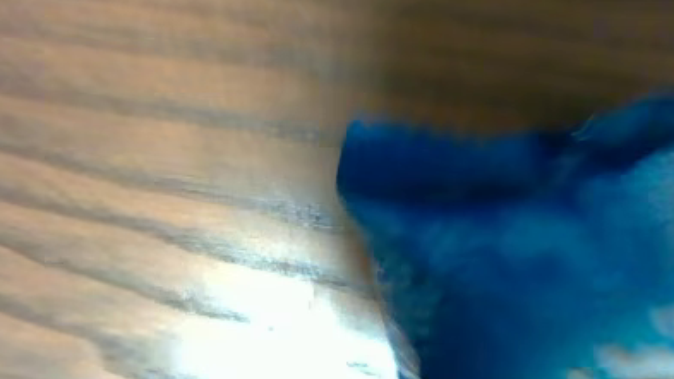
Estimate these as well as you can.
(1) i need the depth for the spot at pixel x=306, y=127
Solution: 10.9 cm.
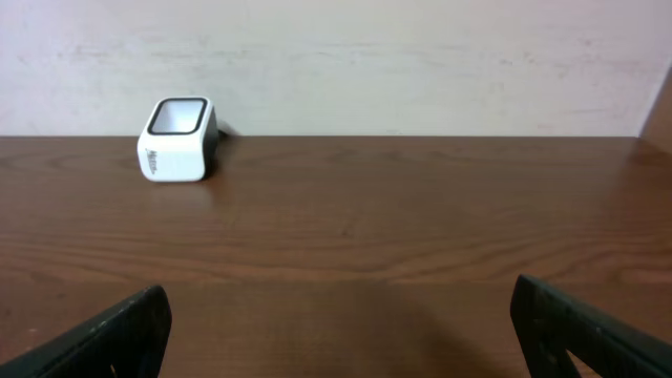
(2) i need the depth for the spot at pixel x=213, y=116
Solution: 50.2 cm.
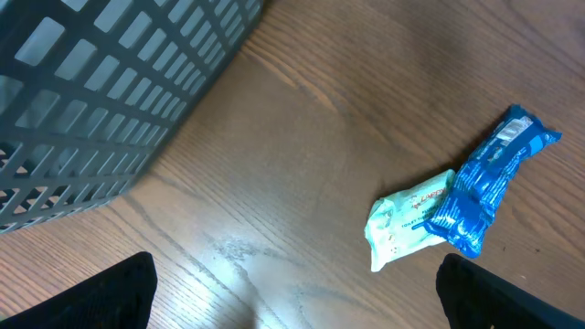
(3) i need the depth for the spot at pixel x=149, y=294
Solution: 9.8 cm.
